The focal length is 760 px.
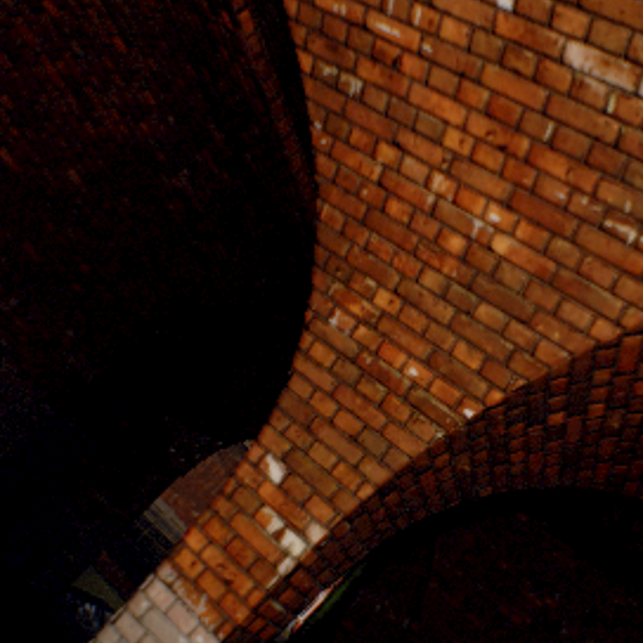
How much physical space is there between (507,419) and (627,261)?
2.88ft

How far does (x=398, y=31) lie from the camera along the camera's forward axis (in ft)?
10.8

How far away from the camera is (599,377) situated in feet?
10.1

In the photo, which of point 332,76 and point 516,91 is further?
point 332,76

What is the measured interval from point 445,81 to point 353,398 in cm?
138

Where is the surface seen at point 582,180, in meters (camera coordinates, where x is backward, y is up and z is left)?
(-2.84, 0.51, -0.99)

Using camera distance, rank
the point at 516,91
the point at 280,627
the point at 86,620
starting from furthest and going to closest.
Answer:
the point at 86,620, the point at 280,627, the point at 516,91

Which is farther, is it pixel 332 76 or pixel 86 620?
pixel 86 620

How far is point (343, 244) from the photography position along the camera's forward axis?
3.60 meters

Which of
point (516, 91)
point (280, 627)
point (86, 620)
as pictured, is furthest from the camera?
point (86, 620)

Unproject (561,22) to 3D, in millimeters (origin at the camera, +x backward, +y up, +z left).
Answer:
(-2744, 1029, -860)

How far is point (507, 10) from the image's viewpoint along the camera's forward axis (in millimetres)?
2888

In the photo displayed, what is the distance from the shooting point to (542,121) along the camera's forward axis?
2.91 metres

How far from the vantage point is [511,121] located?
2999 mm

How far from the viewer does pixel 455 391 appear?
3.19 meters

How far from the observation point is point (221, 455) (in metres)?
26.5

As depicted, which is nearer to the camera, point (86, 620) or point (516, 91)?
point (516, 91)

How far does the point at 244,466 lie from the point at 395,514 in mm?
759

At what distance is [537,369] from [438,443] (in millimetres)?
543

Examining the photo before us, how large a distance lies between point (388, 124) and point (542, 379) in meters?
1.30

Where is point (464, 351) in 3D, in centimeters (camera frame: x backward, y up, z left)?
(-319, -14, -62)

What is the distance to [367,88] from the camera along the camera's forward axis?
3.46 meters

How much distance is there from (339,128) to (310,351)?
1.02 m
